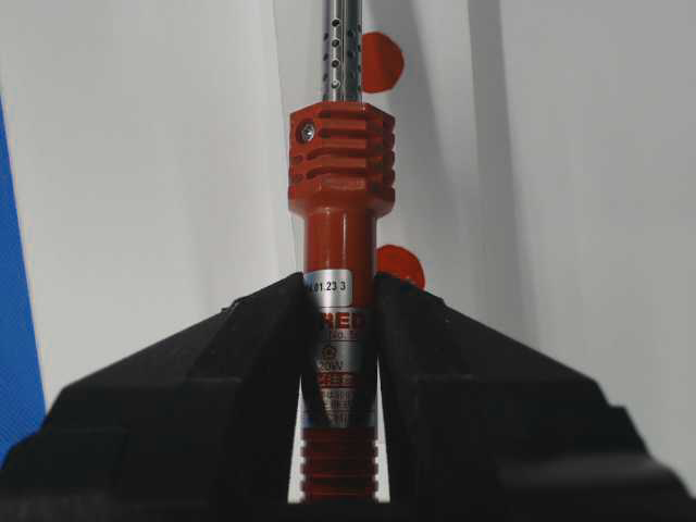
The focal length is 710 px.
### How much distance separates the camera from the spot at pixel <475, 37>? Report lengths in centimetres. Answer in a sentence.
The depth is 20.9 centimeters.

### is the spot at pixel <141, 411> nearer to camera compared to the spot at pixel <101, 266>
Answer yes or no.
yes

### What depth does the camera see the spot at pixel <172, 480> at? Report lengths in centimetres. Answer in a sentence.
Its depth is about 6.7 centimeters.

